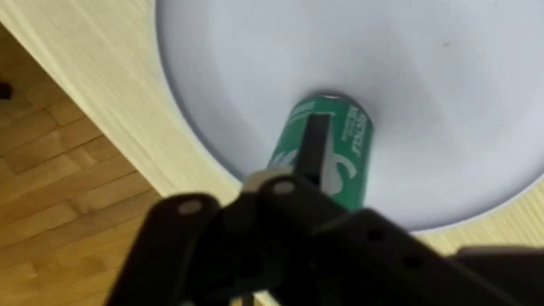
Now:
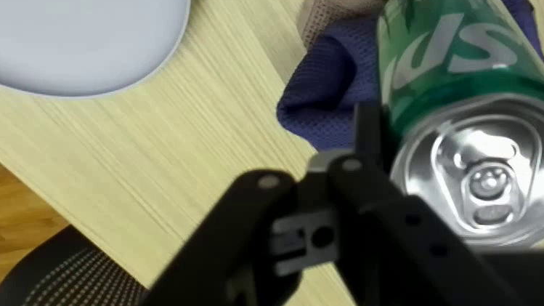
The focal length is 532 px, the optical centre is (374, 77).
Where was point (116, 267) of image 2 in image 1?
out of view
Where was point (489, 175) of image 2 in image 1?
out of view
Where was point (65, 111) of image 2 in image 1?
hidden
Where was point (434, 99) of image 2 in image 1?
moved
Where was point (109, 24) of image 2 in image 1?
[466, 138]
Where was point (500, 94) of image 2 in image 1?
out of view
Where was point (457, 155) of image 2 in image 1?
out of view
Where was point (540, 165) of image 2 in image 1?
out of view
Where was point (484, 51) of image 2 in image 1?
out of view
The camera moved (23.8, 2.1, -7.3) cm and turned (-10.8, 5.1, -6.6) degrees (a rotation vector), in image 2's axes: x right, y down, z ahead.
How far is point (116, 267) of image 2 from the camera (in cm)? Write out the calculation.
In image 1: out of view, so can't triangulate
Estimated depth ~ 98.1 cm
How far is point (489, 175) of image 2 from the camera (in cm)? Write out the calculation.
In image 1: out of view, so can't triangulate
Estimated depth ~ 14.6 cm
